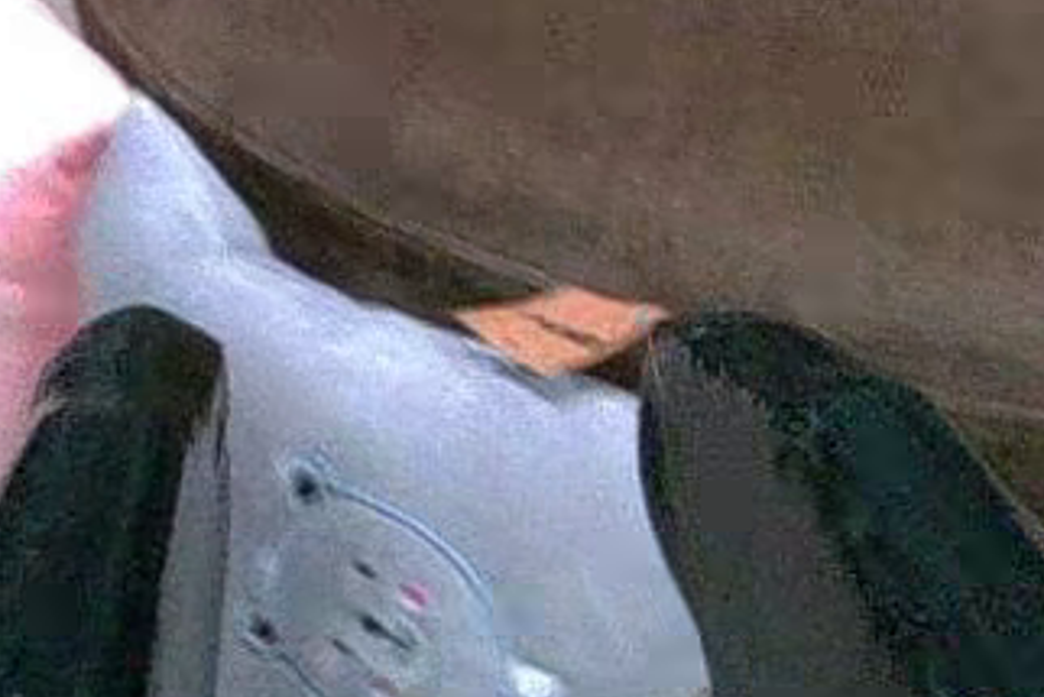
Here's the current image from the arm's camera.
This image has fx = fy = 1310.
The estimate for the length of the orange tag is 1.9 inches.
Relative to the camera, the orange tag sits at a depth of 14.5 inches.
